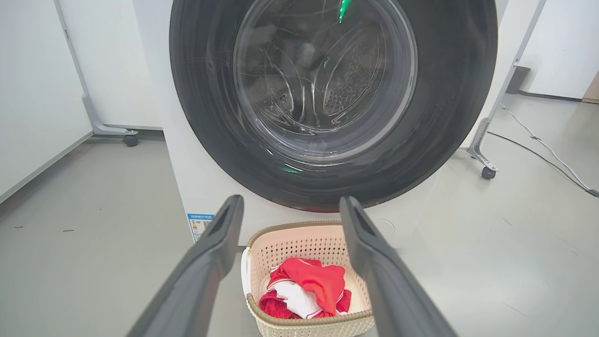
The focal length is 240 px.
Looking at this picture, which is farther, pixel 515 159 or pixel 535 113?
pixel 535 113

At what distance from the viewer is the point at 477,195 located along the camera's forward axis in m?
0.97

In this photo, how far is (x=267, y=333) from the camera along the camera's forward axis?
1.297ft

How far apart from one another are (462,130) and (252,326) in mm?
534

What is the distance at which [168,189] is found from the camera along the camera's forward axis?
87.8 centimetres

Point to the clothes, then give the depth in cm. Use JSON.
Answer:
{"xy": [310, 281], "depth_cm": 46.4}

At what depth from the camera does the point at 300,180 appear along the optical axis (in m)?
0.49

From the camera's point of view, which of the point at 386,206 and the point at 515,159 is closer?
the point at 386,206

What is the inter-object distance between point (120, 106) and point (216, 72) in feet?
3.08

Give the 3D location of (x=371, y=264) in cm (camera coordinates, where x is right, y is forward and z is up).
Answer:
(2.2, 7.1, -2.9)

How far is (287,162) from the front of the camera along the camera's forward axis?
1.581 ft

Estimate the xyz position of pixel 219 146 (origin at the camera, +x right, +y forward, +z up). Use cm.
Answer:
(-14.7, 45.0, 3.9)

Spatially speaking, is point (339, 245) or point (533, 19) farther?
point (533, 19)

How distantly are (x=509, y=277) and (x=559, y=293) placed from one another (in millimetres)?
127

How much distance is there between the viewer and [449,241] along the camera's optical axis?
74.8 cm

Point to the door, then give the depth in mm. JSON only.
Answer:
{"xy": [449, 88], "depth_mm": 374}

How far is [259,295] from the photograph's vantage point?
0.50 metres

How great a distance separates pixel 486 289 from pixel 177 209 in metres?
0.93

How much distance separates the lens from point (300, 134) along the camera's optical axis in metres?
0.51
